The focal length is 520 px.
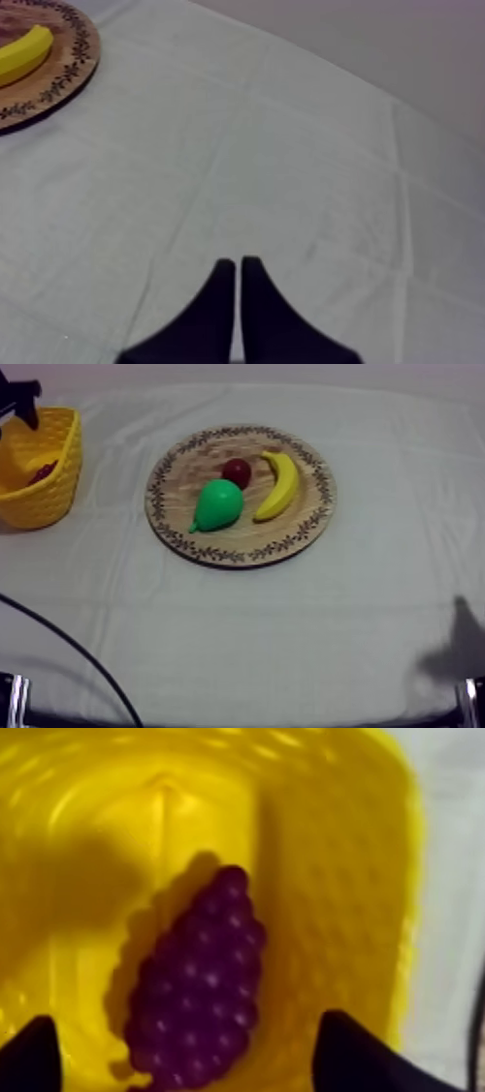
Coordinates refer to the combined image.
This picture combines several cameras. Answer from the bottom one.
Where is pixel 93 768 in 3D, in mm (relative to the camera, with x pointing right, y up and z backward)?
(-75, 73, -250)

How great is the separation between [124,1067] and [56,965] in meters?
0.073

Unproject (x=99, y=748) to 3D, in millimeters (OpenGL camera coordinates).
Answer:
(-68, 78, -234)

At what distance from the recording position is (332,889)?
23.9 cm

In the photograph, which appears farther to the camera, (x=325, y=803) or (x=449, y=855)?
(x=449, y=855)

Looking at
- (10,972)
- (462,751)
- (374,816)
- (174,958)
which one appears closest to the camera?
(374,816)

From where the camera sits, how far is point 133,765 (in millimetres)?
255

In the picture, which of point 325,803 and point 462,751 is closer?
point 325,803

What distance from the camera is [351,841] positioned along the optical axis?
21.8 centimetres

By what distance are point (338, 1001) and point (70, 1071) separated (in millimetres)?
158

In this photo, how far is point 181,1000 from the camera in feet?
0.854

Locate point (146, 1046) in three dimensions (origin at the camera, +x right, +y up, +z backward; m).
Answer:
(-0.049, -0.072, -0.263)

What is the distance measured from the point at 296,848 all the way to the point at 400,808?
92 mm

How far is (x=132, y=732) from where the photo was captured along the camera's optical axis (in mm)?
221

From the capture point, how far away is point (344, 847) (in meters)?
0.225

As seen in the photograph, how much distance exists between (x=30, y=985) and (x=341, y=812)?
17.6 centimetres

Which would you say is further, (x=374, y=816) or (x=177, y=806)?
(x=177, y=806)

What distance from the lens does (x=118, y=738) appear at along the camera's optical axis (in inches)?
8.90

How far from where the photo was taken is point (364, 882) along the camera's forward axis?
0.213 meters

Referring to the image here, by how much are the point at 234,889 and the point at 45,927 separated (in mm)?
103

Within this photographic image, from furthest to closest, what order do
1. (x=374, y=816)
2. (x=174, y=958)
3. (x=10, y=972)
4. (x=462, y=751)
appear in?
(x=462, y=751)
(x=174, y=958)
(x=10, y=972)
(x=374, y=816)

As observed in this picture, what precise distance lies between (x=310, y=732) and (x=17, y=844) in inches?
5.63

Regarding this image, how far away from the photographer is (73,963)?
0.273 m
